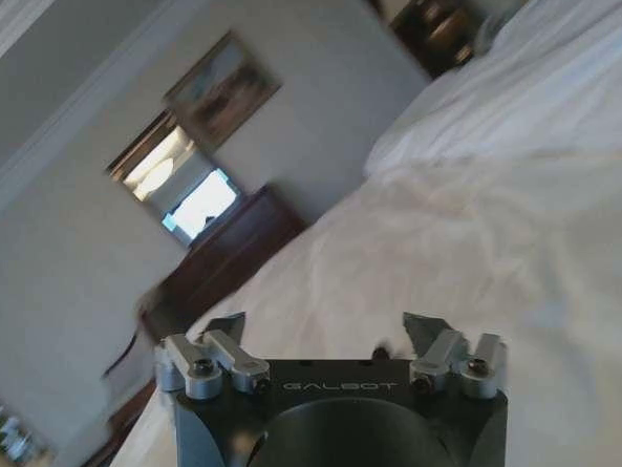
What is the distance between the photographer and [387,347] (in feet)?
1.537

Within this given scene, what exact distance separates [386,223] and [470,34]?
6.043 ft

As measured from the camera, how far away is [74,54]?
288.0 cm

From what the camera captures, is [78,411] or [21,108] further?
[78,411]

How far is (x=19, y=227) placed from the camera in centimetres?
350.7

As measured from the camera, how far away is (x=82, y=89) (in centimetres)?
327.8

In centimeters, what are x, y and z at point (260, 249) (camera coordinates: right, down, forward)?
(-38.5, 12.0, 314.9)

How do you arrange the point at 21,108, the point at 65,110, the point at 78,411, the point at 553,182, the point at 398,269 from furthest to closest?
1. the point at 78,411
2. the point at 65,110
3. the point at 21,108
4. the point at 398,269
5. the point at 553,182

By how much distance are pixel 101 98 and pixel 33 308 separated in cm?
195.8

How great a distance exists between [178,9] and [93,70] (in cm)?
84.2

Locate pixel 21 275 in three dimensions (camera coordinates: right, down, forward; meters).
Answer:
(-2.557, 0.371, 3.572)

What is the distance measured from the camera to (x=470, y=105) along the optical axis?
71.9 cm

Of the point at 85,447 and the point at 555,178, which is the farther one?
the point at 85,447

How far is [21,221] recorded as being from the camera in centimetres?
350.2

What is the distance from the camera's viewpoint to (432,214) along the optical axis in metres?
0.661

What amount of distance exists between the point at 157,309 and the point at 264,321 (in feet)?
8.171

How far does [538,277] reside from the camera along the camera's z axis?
13.57 inches

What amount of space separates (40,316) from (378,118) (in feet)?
11.350

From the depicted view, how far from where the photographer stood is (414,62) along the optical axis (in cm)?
342.2

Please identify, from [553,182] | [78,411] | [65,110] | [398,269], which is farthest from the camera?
[78,411]

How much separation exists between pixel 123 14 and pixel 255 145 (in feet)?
4.430

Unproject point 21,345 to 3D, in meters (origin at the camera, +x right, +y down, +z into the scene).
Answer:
(-2.622, 1.018, 3.667)
